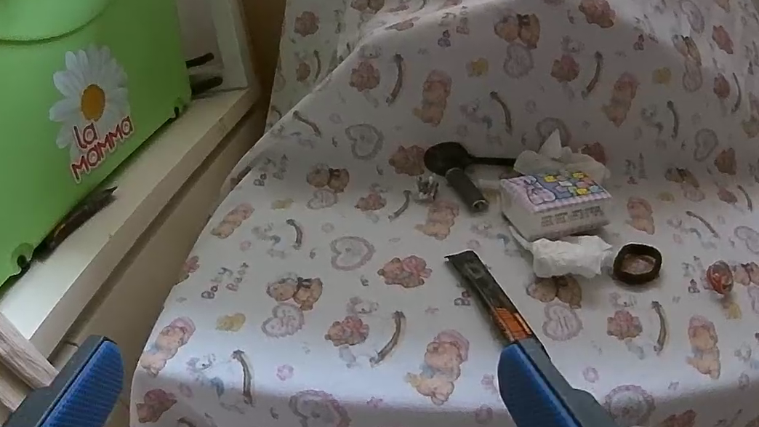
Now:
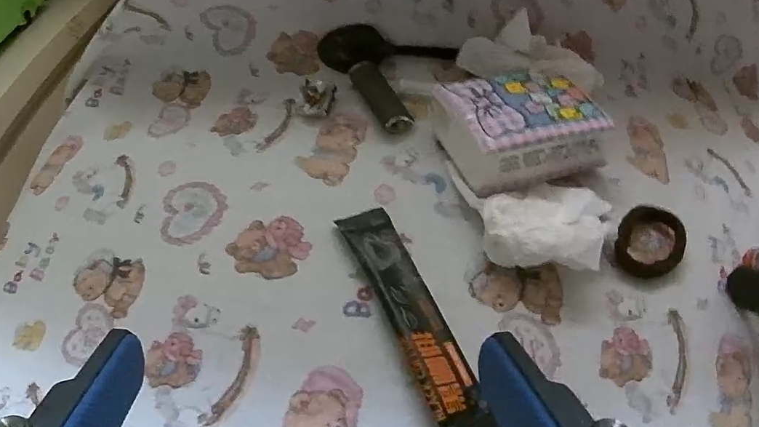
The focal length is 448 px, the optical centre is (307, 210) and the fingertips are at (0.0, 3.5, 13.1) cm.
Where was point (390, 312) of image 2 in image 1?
[483, 300]
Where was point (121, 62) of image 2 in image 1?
[280, 156]
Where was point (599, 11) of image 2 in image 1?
[607, 127]
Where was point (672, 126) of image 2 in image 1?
[661, 200]
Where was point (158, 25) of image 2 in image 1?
[313, 133]
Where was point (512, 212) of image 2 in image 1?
[549, 247]
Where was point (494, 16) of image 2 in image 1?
[538, 135]
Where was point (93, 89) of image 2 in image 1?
[259, 173]
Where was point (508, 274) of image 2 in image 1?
[548, 282]
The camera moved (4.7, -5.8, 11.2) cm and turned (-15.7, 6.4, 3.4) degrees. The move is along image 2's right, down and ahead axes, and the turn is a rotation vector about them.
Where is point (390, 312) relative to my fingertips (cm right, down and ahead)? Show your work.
Match in image 1: (483, 300)
Lens distortion: small
Without the rotation = (483, 300) rotated by (15.7, -6.4, -3.4) degrees = (426, 166)
Shift in y = 166 − 312 = -146 px
Pixels from centre = 166 − 210 = -44 px
Depth = (focal length × move down − pixels from centre × move ahead) / shift = (448 × (-5.8) − (-44) × 11.2) / (-146) = (-2598.4 − (-492.8)) / (-146) = -2105.6 / (-146) = 14.4 cm
Right of the camera = (x − centre x) × depth / focal length = (390 − 307) × 14.4 / 448 = 2.7 cm
Down from the camera = (y − centre y) × depth / focal length = (312 − 210) × 14.4 / 448 = 3.3 cm
From the fingertips = (right, down, depth) − fingertips = (2.7, 3.3, 14.4) − (0.0, 3.5, 13.1) = (2.7, -0.2, 1.3) cm
Would closing now pinch that exact spot? maybe
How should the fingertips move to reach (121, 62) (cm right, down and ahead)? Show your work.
Match in image 1: (280, 156)
Lens distortion: too large to triangulate
Estimated depth ≈ 26.2 cm
Right of the camera ≈ -12.1 cm
Down from the camera ≈ -9.7 cm
From the fingertips = (right, down, depth) − fingertips = (-12.1, -9.7, 26.2) − (0.0, 3.5, 13.1) = (-12.1, -13.2, 13.1) cm
Would closing now pinch that exact spot? no
